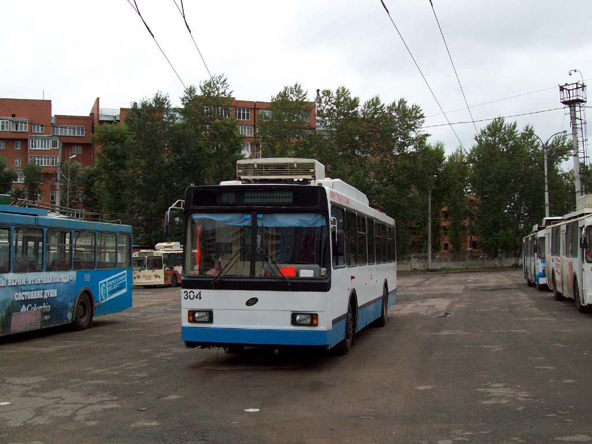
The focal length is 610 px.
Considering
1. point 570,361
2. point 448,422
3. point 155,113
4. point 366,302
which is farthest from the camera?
point 155,113

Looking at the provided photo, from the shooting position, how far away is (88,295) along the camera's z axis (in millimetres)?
15602

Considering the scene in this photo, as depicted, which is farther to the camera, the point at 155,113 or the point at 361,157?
the point at 361,157

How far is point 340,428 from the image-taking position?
5988 mm

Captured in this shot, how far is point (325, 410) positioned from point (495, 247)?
65.3 m

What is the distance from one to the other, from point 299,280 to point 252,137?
70.1 metres

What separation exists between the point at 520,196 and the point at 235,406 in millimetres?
66375

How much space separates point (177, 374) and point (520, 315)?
12.0 meters

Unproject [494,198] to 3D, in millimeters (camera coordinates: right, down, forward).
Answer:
(21905, -2583, 67812)

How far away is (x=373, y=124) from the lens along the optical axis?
6259 cm

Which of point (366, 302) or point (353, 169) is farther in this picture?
point (353, 169)

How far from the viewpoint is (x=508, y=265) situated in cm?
7038

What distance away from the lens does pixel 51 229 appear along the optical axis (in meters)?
13.9

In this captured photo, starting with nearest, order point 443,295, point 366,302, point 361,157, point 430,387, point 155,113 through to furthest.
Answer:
1. point 430,387
2. point 366,302
3. point 443,295
4. point 155,113
5. point 361,157

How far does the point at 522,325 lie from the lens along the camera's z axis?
1495 cm

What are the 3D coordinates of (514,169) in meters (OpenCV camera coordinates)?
(23.70, -5.74, 66.75)

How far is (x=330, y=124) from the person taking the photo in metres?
62.7

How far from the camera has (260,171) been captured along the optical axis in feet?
39.8

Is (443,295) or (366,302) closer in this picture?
(366,302)

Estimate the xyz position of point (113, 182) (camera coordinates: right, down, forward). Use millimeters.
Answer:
(-17950, -3897, 60500)

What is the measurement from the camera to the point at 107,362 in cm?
1009

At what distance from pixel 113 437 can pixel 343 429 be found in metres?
2.15

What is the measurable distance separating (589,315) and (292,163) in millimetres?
10305
